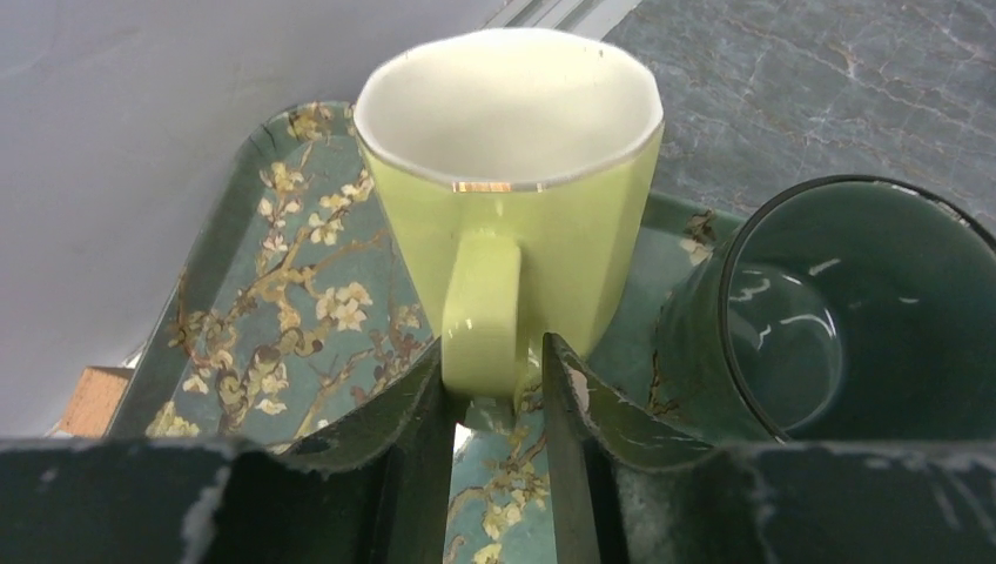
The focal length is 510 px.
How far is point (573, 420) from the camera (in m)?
0.09
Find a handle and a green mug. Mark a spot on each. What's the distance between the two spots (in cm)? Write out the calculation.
Handle: at (482, 294), depth ~ 11.9 cm
Green mug: at (828, 323), depth ~ 21.7 cm
Offset in the image plane ~ 14.5 cm
Depth offset = 21.7 - 11.9 = 9.8 cm
Distance = sqrt(offset in the image plane**2 + depth offset**2) = sqrt(14.5**2 + 9.8**2) = 17.5 cm
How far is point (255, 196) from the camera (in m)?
0.25
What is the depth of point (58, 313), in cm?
23.0
